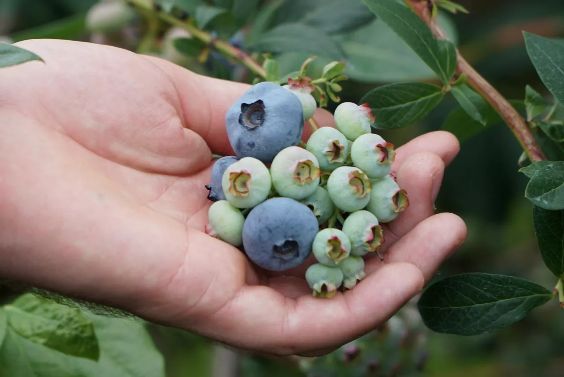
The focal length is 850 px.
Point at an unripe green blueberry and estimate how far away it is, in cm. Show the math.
Pixel: (295, 173)
Opposite edges: (288, 147), (302, 198)
Span in the image = sqrt((302 - 288)^2 + (198 - 147)^2) = 53 px
True span ≈ 1.4 cm
Distance = focal length * true span / span in the image = 850 * 1.4 / 53 = 22.5 cm
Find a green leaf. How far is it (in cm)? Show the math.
Pixel: (478, 303)
Opposite edges: (419, 310), (551, 294)
Span in the image = sqrt((551 - 419)^2 + (310 - 294)^2) = 133 px
True span ≈ 3.7 cm
Distance = focal length * true span / span in the image = 850 * 3.7 / 133 = 23.6 cm
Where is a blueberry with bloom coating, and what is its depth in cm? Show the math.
Pixel: (264, 121)
Opposite edges: (233, 147), (296, 96)
Span in the image = sqrt((296 - 233)^2 + (147 - 96)^2) = 81 px
True span ≈ 2.2 cm
Distance = focal length * true span / span in the image = 850 * 2.2 / 81 = 23.1 cm
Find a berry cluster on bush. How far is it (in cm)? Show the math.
Pixel: (304, 186)
Opposite edges: (239, 98), (365, 274)
Span in the image = sqrt((365 - 239)^2 + (274 - 98)^2) = 216 px
True span ≈ 5.6 cm
Distance = focal length * true span / span in the image = 850 * 5.6 / 216 = 22.0 cm
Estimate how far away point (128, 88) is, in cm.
24.8
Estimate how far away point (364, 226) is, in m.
0.217
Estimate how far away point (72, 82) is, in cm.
24.3
